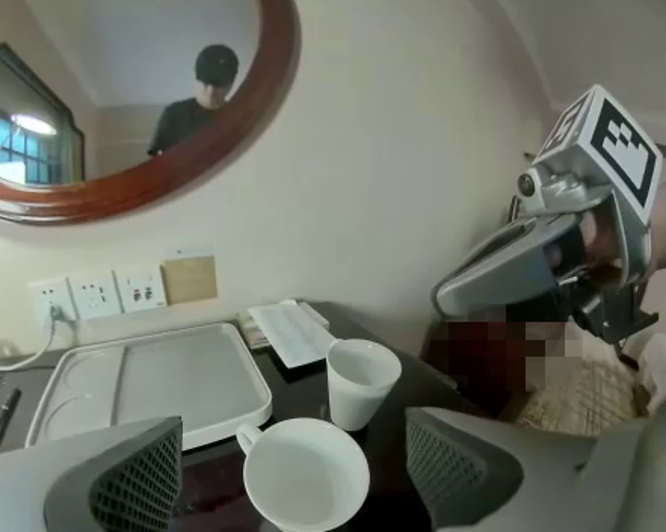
| more remote of the white tray located at (157, 381) and the point at (354, 328) | The point at (354, 328) |
| the point at (432, 402) / the white tray located at (157, 381) distance | 41.3 cm |
| closer to viewer the point at (388, 380) vs the point at (414, 168) | The point at (388, 380) |
| the point at (470, 300) range from camera | 13.8 cm |
